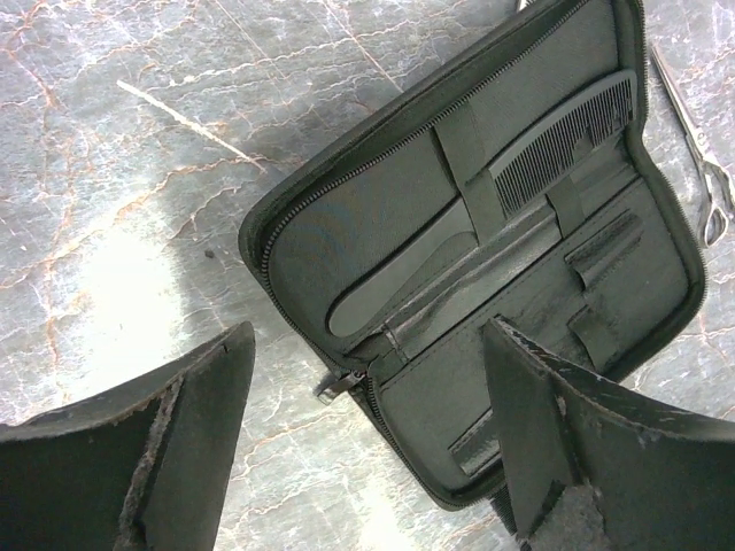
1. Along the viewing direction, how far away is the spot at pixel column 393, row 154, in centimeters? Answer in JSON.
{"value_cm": 19.0}
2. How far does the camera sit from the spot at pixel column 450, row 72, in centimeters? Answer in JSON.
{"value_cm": 18.8}
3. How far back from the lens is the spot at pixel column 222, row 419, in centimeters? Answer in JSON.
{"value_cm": 11.8}
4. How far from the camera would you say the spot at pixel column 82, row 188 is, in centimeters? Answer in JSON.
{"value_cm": 18.8}
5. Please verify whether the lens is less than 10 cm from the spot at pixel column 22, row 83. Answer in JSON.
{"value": false}
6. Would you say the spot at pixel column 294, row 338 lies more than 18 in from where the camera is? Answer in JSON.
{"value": false}
